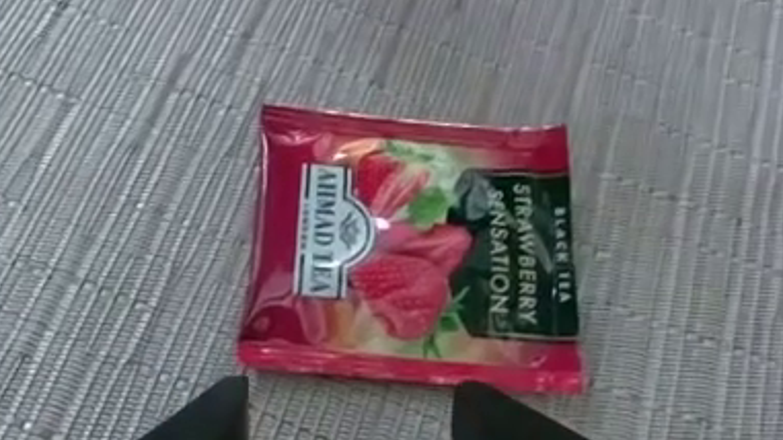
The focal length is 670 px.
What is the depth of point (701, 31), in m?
0.196
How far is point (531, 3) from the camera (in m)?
0.193
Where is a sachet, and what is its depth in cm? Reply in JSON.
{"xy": [412, 276], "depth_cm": 15.9}
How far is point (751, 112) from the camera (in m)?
0.188
